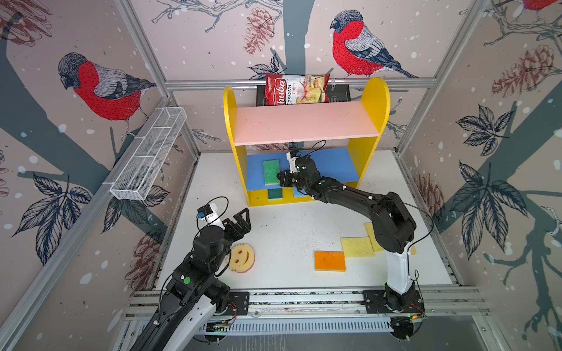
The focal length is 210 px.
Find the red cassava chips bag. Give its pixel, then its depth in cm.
(281, 90), 88.3 cm
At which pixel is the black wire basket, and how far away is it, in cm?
(337, 92), 95.0 cm
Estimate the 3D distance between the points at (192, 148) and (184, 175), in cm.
16.2
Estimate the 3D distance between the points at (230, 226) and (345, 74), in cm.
80.0
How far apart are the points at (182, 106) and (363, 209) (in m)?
0.959
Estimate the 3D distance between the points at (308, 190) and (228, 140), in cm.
30.9
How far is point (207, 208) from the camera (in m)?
0.627
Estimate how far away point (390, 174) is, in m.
1.121
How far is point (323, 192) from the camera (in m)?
0.680
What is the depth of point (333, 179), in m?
0.709
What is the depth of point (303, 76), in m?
0.872
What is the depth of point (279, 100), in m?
0.893
